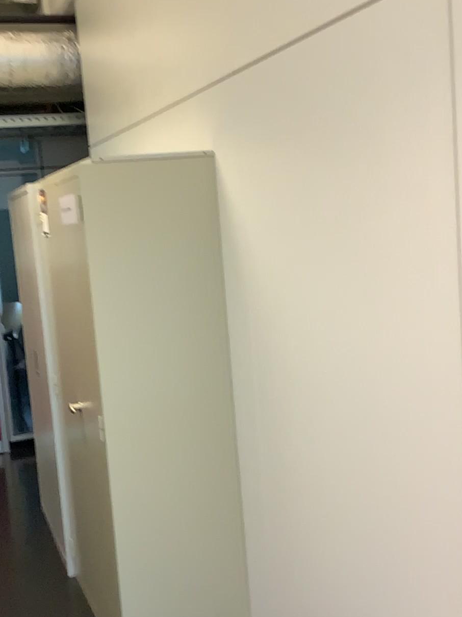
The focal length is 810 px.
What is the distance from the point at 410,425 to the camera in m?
1.97

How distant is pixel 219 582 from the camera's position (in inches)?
122

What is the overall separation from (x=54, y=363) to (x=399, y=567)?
6.79 feet

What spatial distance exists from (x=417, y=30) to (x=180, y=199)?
51.6 inches

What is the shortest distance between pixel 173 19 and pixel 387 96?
1.54 meters

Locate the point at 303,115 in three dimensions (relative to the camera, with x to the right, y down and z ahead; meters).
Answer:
(0.20, -0.54, 2.29)

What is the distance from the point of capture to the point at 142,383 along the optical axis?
2914 millimetres

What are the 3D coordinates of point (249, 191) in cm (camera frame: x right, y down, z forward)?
(6, -39, 269)

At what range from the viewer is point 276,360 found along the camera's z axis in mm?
2652

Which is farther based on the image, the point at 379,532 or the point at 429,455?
the point at 379,532

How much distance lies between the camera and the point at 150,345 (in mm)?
2913

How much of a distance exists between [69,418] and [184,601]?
85 centimetres

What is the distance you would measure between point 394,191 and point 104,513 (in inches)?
67.8

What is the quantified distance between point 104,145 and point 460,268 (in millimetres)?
2891

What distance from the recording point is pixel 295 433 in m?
2.58

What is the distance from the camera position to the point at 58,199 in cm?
334

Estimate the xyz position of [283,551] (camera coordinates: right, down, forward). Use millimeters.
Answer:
(180, 827, 2774)

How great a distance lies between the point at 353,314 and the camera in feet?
7.08

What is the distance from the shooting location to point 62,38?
4.86 m
